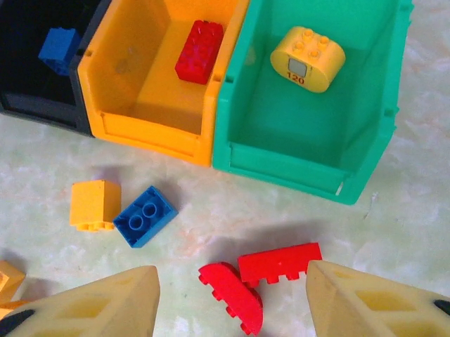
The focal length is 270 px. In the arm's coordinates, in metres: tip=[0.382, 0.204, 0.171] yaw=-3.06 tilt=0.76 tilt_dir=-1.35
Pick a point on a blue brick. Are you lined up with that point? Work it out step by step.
Blue brick: pixel (145, 217)
Going straight down, the gripper lands at: (253, 266)
Offset right in the image ≈ -0.095 m
Offset up in the image ≈ 0.044 m
Image right, in the arm's axes = (cos(yaw), sin(yaw)) = (cos(-3.06), sin(-3.06)) = (-0.997, -0.082)
Image up, in the arm's axes = (-sin(yaw), cos(yaw)) = (0.082, -0.997)
Move = offset right × image right + offset up × image up = -0.095 × (-0.997, -0.082) + 0.044 × (0.082, -0.997) = (0.098, -0.036) m
New position = tip + move = (0.382, 0.204) + (0.098, -0.036) = (0.480, 0.168) m
Length of the move = √(0.098² + (-0.036)²) = 0.104 m
Lined up (within 0.02 m)? 0.104 ≥ 0.02, so no
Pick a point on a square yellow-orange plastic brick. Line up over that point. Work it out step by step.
Square yellow-orange plastic brick: pixel (95, 198)
Going straight down, the gripper lands at: (253, 266)
Offset right in the image ≈ -0.136 m
Offset up in the image ≈ 0.060 m
Image right, in the arm's axes = (cos(yaw), sin(yaw)) = (cos(-3.06), sin(-3.06)) = (-0.997, -0.082)
Image up, in the arm's axes = (-sin(yaw), cos(yaw)) = (0.082, -0.997)
Move = offset right × image right + offset up × image up = -0.136 × (-0.997, -0.082) + 0.060 × (0.082, -0.997) = (0.141, -0.049) m
New position = tip + move = (0.382, 0.204) + (0.141, -0.049) = (0.523, 0.155) m
Length of the move = √(0.141² + (-0.049)²) = 0.149 m
Lined up before moving (within 0.02 m)? 0.149 ≥ 0.02, so no
